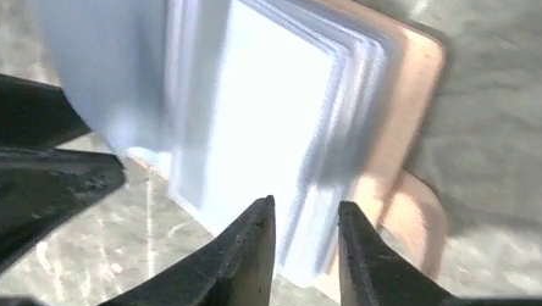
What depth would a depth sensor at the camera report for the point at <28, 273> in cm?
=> 38.4 centimeters
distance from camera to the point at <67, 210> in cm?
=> 19.0 centimeters
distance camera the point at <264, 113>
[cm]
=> 16.2 centimeters
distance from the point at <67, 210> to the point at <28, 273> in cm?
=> 22.7 centimeters
